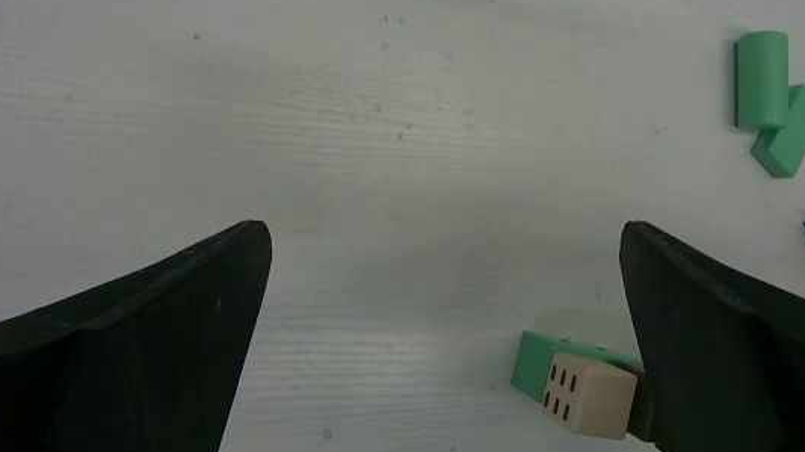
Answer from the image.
(1) Which side of the frame should the arm head for if it wants to touch the tan cube at (588,398): right or left?
Solution: right
(2) If one sentence says the tan cube at (588,398) is not left of centre and another says the tan cube at (588,398) is not right of centre, which sentence is wrong, the first or the second?
Solution: the second
(3) Of the two sideways gaps around the small green block at (538,348), is the gap to the left border the larger one?
Solution: yes
